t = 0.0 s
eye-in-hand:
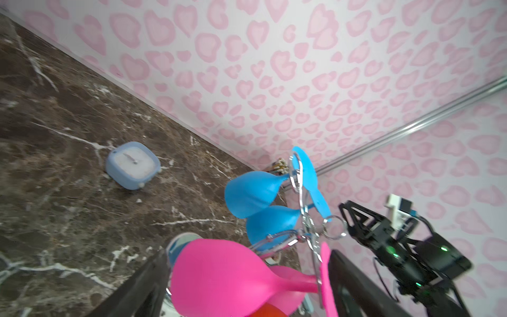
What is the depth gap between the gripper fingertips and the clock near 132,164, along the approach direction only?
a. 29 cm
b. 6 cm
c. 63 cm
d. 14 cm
a

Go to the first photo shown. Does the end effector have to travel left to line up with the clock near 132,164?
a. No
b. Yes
b

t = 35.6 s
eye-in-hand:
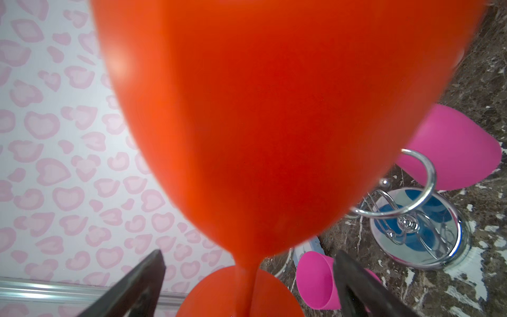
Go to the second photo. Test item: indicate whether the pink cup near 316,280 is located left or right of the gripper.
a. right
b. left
a

